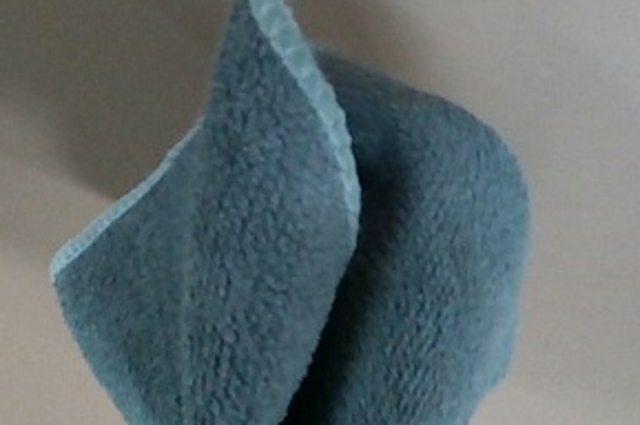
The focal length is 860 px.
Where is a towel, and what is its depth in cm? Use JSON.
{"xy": [302, 284], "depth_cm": 14.0}
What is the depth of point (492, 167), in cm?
15.5
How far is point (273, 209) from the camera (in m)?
0.14
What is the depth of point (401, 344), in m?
0.14
